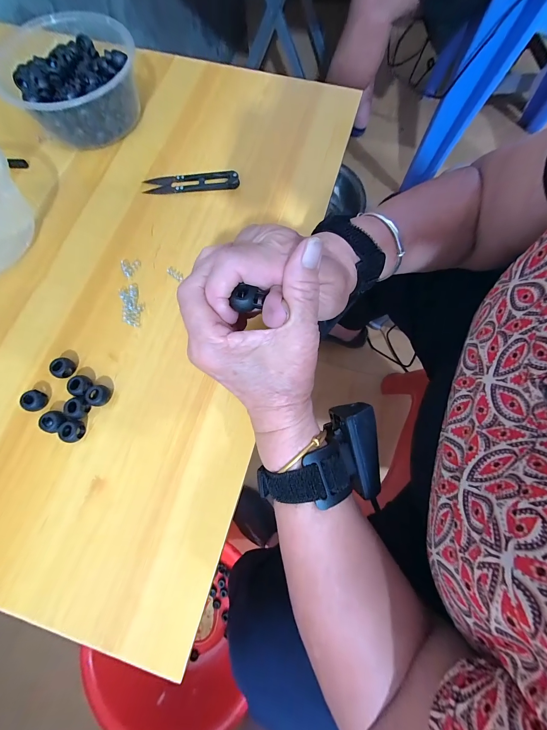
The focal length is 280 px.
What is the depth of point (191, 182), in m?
0.286
